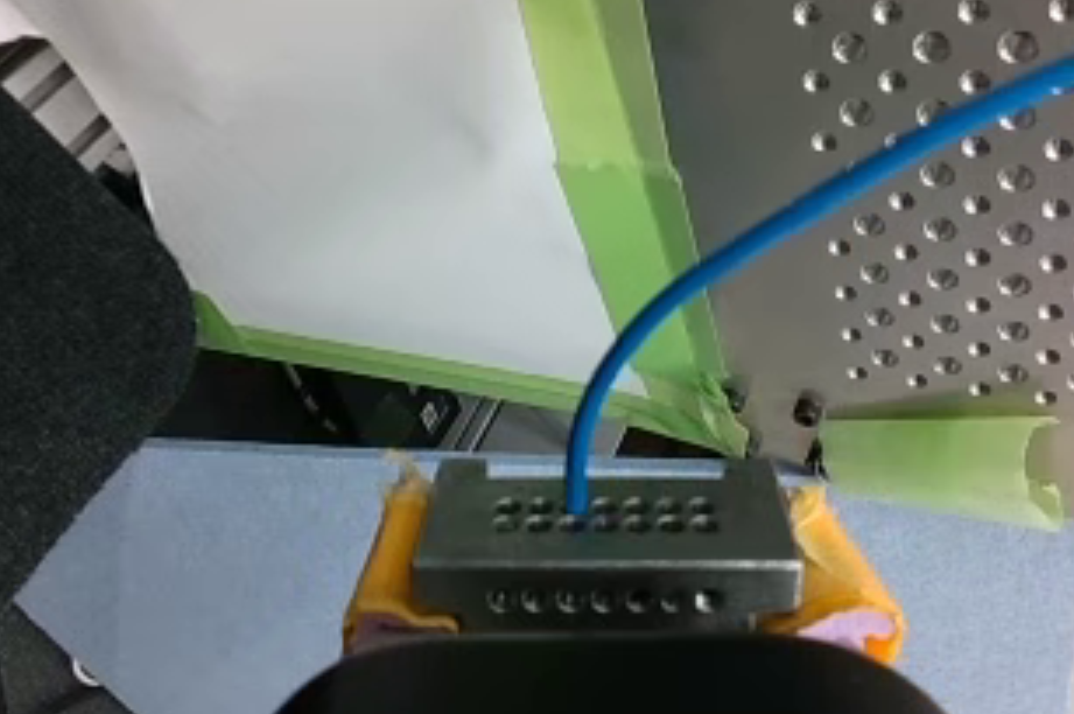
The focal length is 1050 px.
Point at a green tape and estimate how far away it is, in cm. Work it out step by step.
Location: (942, 463)
Edges: (830, 472), (1026, 472)
Size in pixels = 1026 - 830 = 196 px
Physical size ~ 7.4 cm
Depth = focal length * physical size / size in pixels = 1050 * 7.4 / 196 = 39.6 cm
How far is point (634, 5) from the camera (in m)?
0.286
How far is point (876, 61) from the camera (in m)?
0.269
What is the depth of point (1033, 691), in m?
0.498
